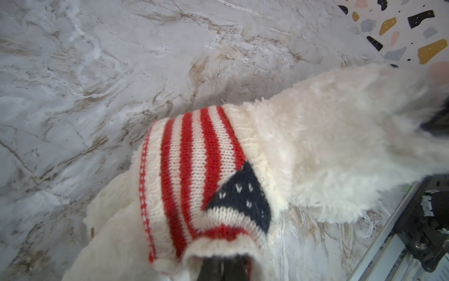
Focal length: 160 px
Q1. i wonder if the striped sweater is wider than 38 mm
(yes/no)
A1. yes

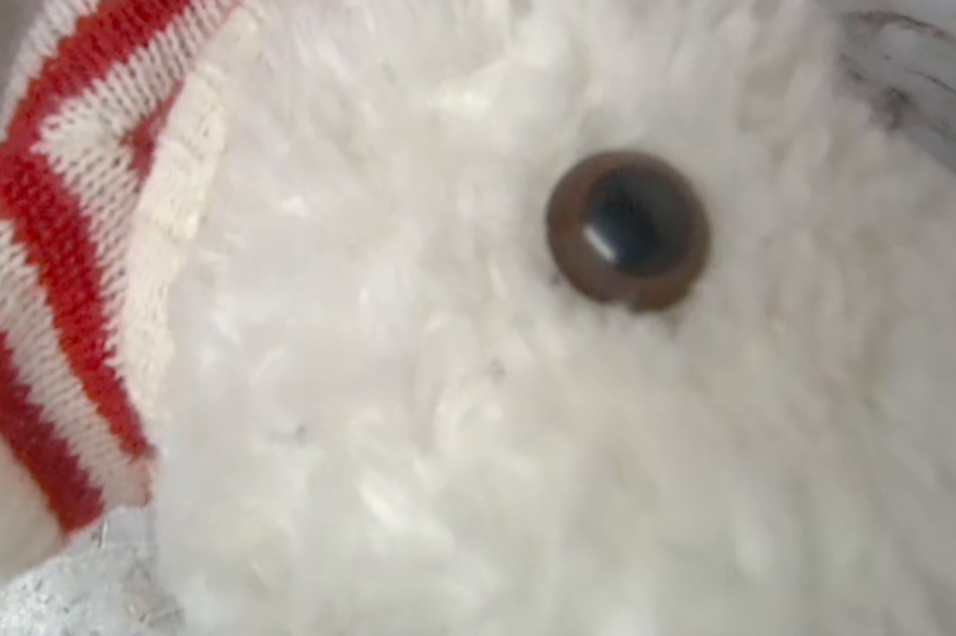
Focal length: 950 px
Q2. i wonder if the dark eye is wider than 40 mm
(yes/no)
A2. no

